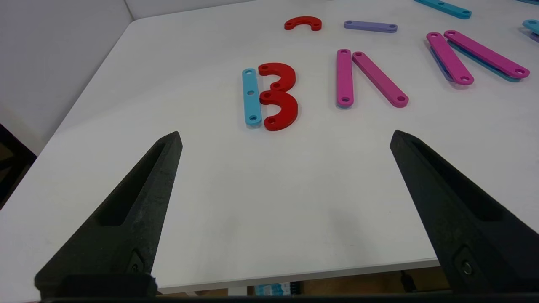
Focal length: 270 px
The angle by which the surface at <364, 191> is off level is 0 deg.
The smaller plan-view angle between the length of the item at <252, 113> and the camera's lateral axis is 84 deg.
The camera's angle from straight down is 42 deg.
